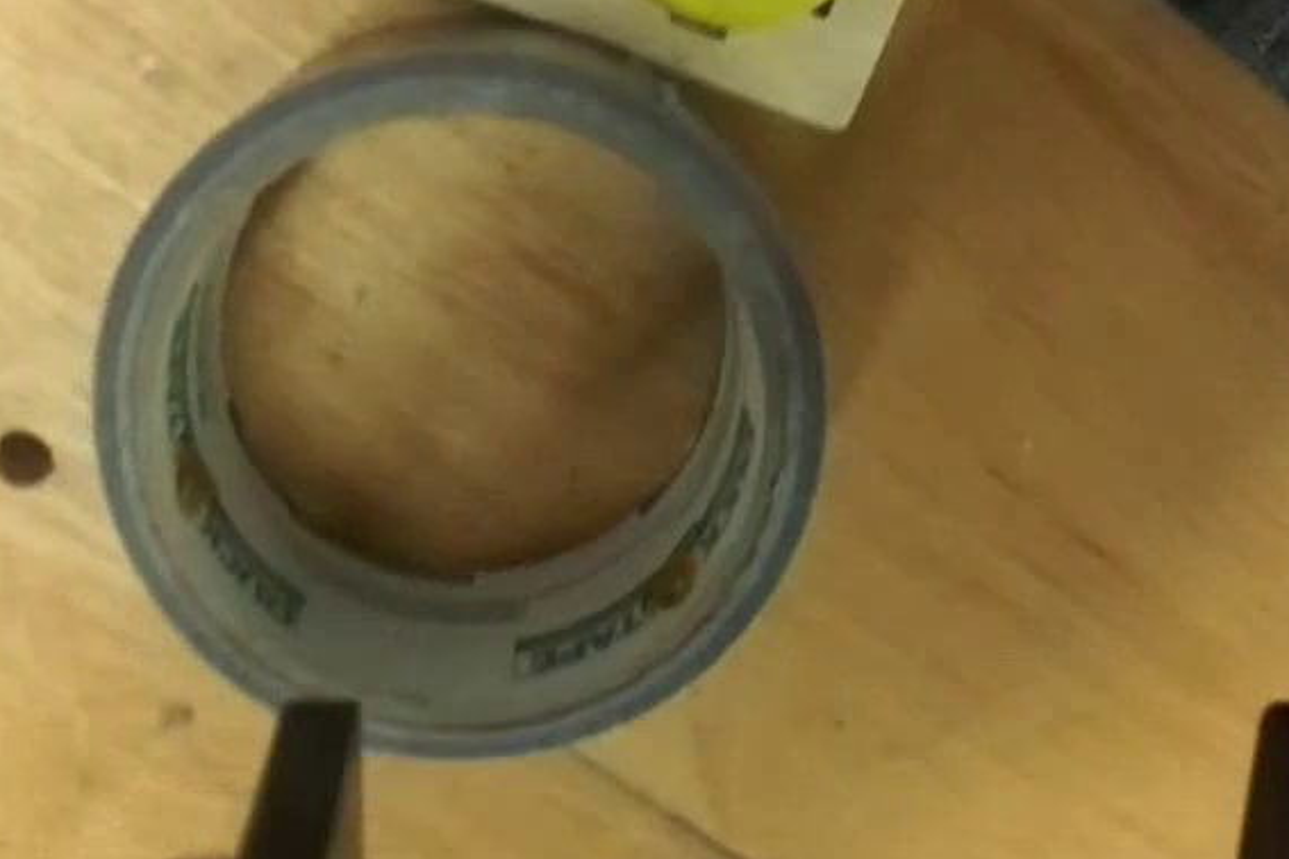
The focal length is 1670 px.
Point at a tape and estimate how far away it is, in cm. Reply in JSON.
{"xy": [503, 660], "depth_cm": 23.2}
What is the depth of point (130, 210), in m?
0.244
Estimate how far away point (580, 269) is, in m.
0.246
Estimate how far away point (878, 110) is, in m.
0.236
